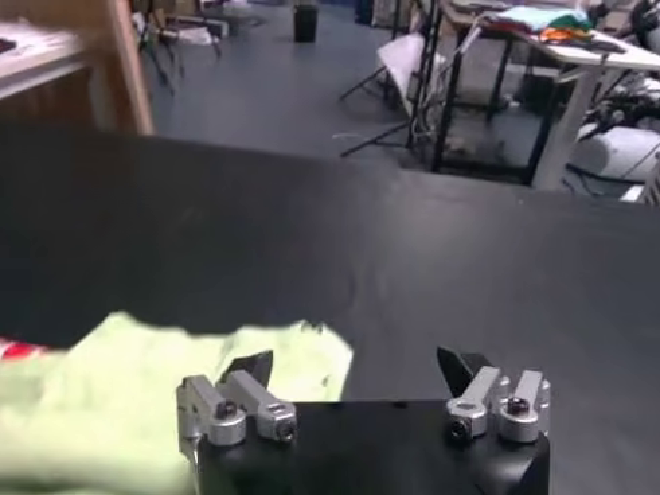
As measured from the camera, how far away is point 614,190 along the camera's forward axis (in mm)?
2353

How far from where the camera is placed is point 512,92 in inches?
141.39

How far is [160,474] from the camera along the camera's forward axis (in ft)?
0.765

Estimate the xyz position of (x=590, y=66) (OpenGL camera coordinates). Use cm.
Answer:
(75.3, 52.1, -126.4)

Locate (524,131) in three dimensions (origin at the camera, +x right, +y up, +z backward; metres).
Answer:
(1.347, 0.802, -3.036)

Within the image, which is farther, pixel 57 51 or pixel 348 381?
pixel 57 51

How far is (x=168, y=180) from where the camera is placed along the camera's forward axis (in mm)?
521

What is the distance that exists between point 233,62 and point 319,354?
4155 mm

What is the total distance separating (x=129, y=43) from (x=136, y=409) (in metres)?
1.043

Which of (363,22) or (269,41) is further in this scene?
(363,22)

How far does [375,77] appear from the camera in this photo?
357.1 cm

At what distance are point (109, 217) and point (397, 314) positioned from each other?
30.8cm

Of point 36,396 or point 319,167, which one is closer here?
point 36,396

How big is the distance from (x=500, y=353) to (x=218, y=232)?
28.3 cm

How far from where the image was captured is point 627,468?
0.269 meters

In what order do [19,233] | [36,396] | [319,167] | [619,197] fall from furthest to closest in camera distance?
[619,197] > [319,167] > [19,233] > [36,396]

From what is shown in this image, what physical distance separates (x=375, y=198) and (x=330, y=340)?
0.786 feet

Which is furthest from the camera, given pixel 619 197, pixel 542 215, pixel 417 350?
pixel 619 197

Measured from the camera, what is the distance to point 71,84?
1.124m

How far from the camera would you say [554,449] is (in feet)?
0.904

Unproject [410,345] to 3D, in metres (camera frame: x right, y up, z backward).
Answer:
(0.063, -0.075, -0.341)

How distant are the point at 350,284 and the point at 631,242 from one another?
0.325 m

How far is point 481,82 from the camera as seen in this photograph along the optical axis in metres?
3.581
